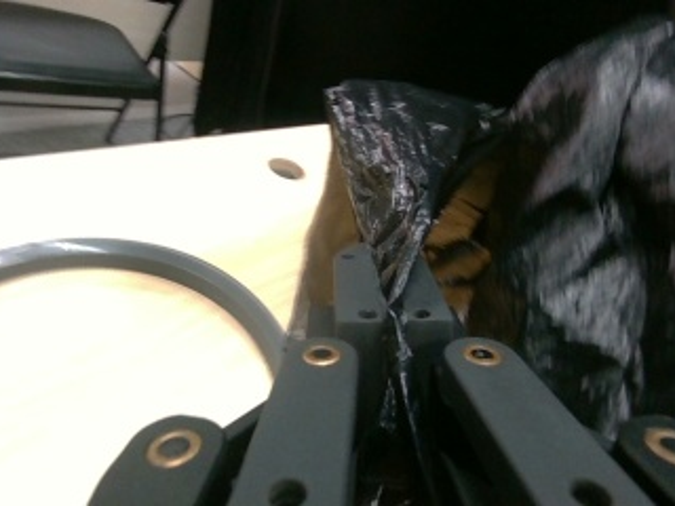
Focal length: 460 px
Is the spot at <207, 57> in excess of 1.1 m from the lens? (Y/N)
Y.
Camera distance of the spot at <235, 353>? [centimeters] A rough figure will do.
34 cm.
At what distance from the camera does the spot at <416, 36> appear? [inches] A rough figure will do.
53 in.
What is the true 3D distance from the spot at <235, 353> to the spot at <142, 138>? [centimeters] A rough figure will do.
159 cm.
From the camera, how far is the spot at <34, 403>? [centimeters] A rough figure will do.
26 cm.
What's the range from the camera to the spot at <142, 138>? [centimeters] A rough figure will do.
170 cm.
